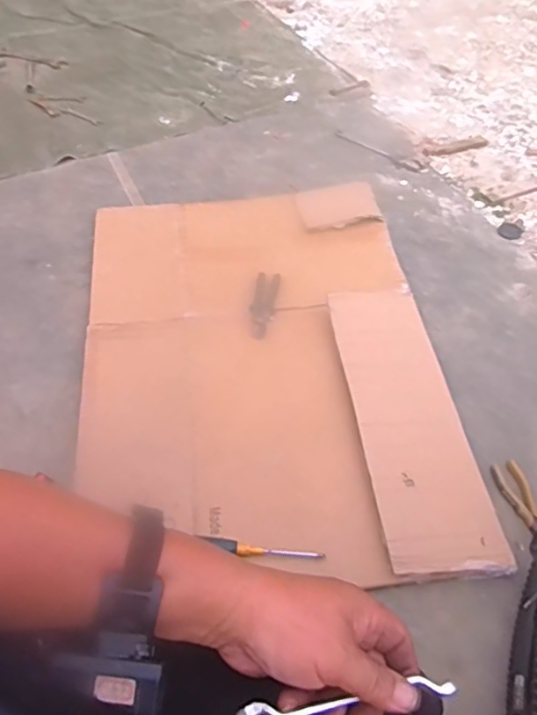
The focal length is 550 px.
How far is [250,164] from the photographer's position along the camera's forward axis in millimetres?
1528

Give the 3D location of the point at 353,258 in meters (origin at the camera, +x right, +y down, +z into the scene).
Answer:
(0.194, -0.226, 1.271)

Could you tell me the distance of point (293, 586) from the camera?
356mm

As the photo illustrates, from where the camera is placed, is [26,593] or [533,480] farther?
[533,480]

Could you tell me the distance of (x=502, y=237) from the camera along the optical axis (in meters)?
1.370

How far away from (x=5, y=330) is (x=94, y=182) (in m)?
0.516

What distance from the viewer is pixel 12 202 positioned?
4.570 feet

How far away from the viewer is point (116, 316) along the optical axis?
1.144m

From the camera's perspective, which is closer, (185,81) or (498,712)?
(498,712)

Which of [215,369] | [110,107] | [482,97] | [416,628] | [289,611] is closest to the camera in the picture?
[289,611]

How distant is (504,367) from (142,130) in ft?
3.841

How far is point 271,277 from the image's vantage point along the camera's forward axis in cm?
123.6

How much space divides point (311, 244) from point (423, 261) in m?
0.274

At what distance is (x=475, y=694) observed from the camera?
803 mm

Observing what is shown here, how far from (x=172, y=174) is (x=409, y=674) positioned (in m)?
1.387

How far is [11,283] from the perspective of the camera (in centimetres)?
123.4

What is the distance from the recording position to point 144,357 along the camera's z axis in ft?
3.567

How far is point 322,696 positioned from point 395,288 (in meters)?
0.972

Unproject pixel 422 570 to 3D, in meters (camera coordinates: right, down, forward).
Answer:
(0.233, 0.324, 0.856)

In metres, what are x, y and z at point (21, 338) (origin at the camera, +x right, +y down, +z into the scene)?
(-0.522, -0.040, 1.148)

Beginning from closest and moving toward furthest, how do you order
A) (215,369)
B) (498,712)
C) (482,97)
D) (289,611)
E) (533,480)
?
(289,611) → (498,712) → (533,480) → (215,369) → (482,97)

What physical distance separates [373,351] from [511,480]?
1.071ft

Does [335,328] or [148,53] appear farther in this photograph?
[148,53]
